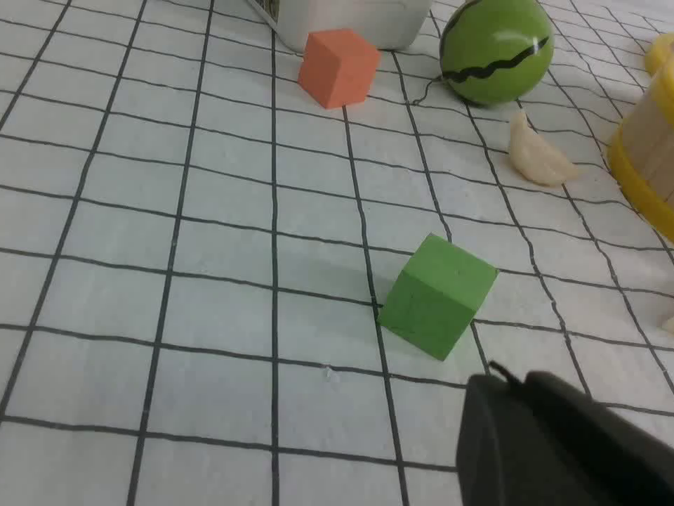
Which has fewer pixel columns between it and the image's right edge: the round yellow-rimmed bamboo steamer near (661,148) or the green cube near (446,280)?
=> The round yellow-rimmed bamboo steamer.
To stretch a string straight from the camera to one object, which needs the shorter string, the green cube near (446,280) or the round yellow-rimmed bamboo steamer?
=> The green cube.
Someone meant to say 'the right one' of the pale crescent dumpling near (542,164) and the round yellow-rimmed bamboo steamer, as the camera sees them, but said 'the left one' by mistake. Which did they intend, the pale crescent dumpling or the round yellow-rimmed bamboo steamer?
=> The round yellow-rimmed bamboo steamer.
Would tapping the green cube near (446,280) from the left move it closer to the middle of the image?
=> No.
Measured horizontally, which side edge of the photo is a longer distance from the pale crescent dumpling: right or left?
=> Left.
